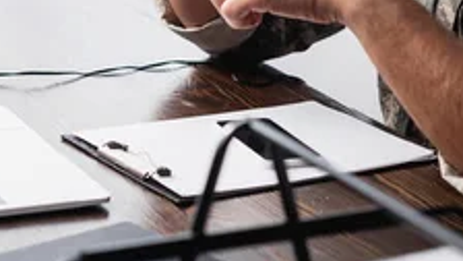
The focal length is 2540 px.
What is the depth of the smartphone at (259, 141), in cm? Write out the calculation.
Opposite edges: (217, 122), (318, 155)
Physical size across the line of sight: about 8.2 cm
Size in pixels = sqrt((318 - 217)^2 + (155 - 122)^2) = 106 px
Depth = focal length * physical size / size in pixels = 2540 * 8.2 / 106 = 196.5 cm
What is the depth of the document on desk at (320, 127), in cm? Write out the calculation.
Opposite edges: (62, 137), (432, 160)
Physical size across the line of sight: about 29.0 cm
Size in pixels = sqrt((432 - 62)^2 + (160 - 137)^2) = 371 px
Depth = focal length * physical size / size in pixels = 2540 * 29.0 / 371 = 198.5 cm
